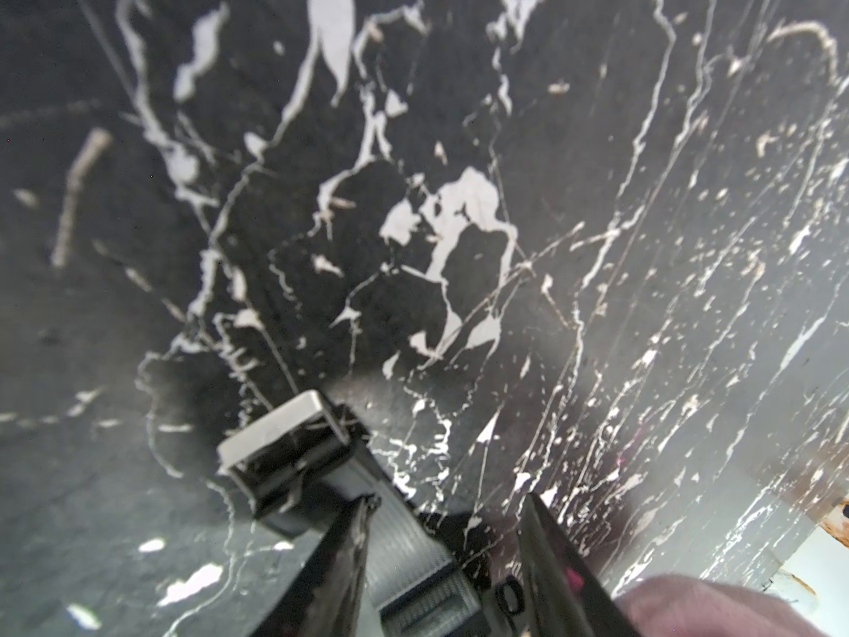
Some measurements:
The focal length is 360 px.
Question: In the wrist cam, what up/down offset separates the end effector's pointing axis from the strap at (399, 558) in mm? Leave out the unit. Use signs: + is up.
Answer: -17

Question: gripper to the strap at (399, 558): go left or go right?
Answer: left

